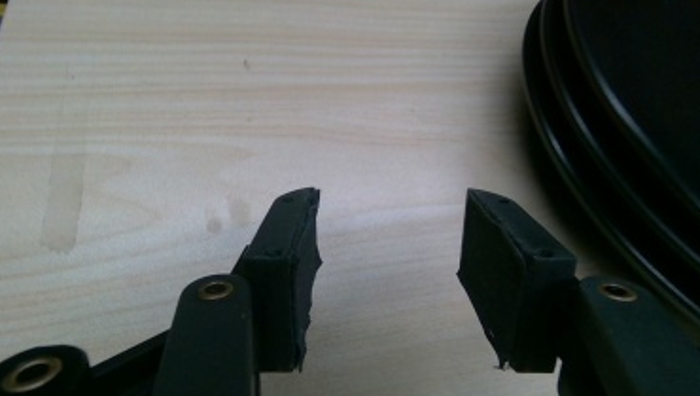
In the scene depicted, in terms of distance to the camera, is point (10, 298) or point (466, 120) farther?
point (466, 120)

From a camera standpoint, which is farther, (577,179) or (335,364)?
(577,179)

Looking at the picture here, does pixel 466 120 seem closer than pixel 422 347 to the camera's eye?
No

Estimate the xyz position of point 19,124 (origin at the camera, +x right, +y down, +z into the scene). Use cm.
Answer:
(-11.3, -2.5, 14.2)

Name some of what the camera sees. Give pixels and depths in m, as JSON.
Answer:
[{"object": "plates", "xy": [619, 194], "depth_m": 0.132}]

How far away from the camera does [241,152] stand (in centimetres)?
14.9

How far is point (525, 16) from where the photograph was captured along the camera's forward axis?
0.219m

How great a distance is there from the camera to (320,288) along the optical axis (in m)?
0.128

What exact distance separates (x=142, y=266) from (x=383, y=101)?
0.108 m

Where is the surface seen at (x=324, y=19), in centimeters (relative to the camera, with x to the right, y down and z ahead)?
(-1.2, -8.3, 19.2)

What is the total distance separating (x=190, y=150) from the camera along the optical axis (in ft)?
0.479

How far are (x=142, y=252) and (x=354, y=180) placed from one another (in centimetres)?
7.3

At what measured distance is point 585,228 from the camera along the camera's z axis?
0.503ft

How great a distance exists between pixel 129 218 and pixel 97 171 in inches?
0.87

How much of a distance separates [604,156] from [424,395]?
3.79 inches

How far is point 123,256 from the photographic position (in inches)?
4.87

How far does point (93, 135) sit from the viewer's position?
5.65 inches

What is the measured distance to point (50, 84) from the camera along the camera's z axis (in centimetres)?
15.2
